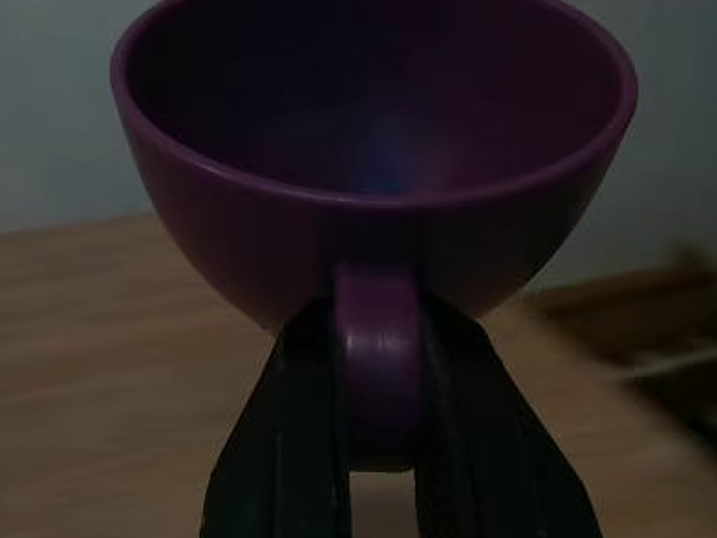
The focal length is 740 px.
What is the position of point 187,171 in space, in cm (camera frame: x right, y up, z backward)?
(-2.4, 1.4, -10.0)

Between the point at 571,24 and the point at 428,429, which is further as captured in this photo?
the point at 571,24

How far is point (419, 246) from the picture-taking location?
0.102 metres

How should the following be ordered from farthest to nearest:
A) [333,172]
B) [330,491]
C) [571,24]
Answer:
[333,172] → [571,24] → [330,491]

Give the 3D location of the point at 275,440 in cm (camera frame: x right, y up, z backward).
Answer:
(-0.8, -1.7, -7.5)

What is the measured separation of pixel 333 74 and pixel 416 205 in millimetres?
88

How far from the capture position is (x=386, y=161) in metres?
0.188

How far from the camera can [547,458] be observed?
0.260ft

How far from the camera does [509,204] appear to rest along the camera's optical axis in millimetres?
103

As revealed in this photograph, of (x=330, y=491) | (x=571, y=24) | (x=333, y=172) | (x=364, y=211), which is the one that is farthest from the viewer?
(x=333, y=172)

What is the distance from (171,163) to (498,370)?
0.052 m

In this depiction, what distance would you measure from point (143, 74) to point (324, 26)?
0.053m

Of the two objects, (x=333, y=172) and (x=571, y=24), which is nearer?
(x=571, y=24)

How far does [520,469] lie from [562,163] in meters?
0.048

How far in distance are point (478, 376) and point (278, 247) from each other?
3.5 cm

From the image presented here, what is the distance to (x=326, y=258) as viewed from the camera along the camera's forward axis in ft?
0.339

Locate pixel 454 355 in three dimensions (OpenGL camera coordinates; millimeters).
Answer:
(11, -10, -87)

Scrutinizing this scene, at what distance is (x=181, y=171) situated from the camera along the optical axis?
10.1 cm

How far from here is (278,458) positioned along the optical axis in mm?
73

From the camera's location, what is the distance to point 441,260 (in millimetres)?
106

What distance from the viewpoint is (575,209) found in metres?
0.115
